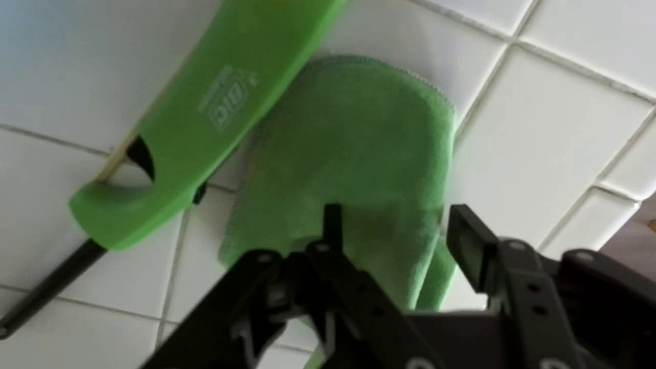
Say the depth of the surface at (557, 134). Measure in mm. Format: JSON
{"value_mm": 176}
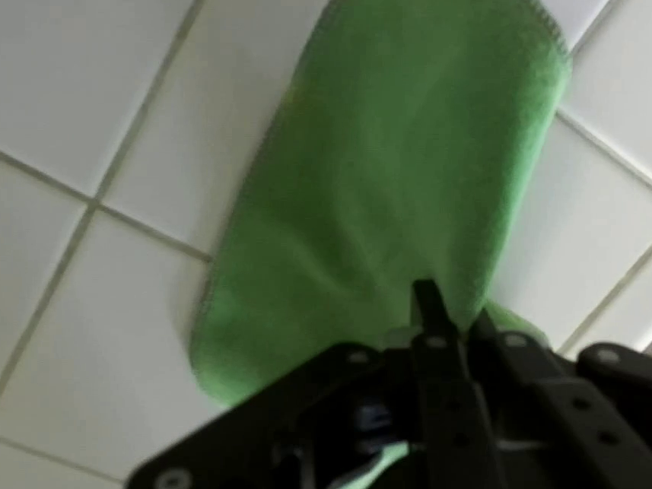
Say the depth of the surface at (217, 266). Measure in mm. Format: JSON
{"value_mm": 198}
